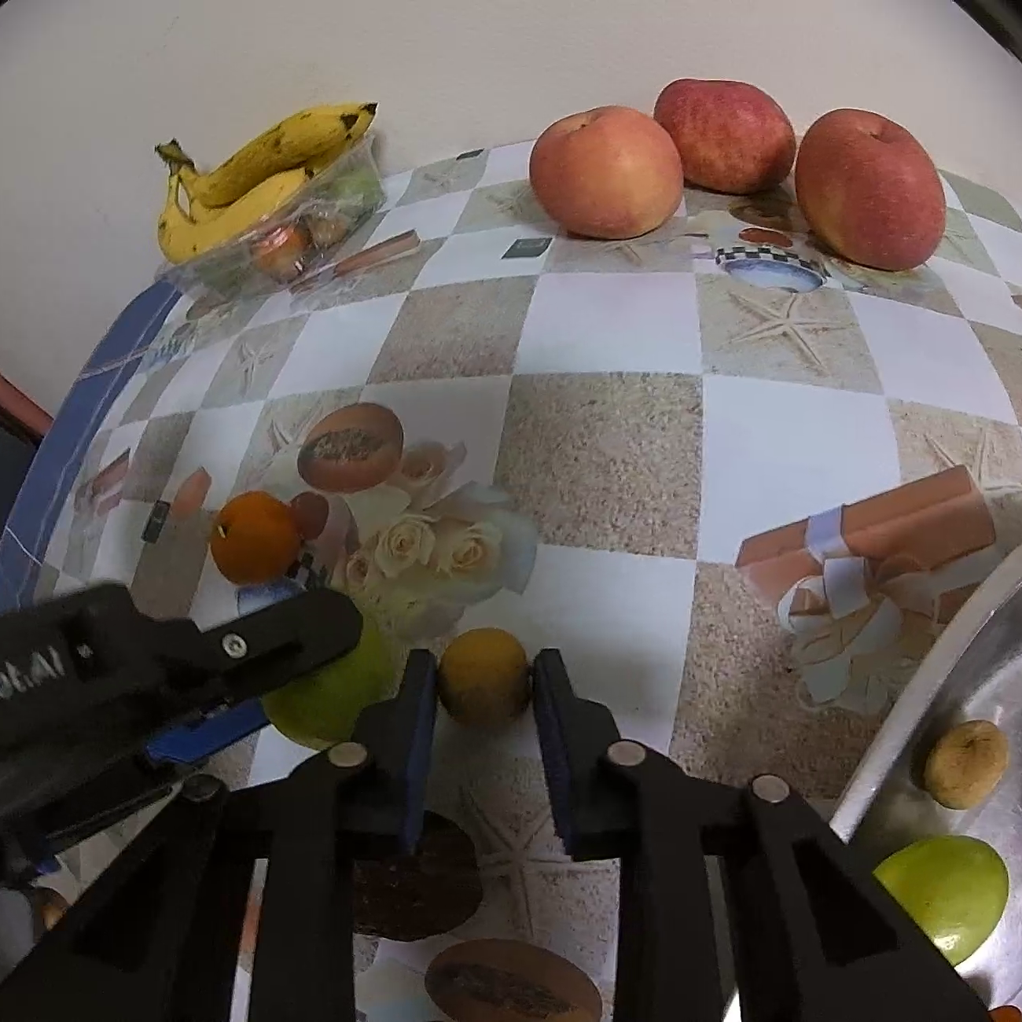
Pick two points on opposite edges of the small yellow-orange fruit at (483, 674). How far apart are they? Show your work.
Real span ≈ 2.7 cm
Edges: (482, 628), (486, 727)
Span in the image = √((486 - 482)² + (727 - 628)²) = 99 px
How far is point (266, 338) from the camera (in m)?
0.26
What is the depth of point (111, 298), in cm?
50.9
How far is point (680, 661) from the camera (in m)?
0.12
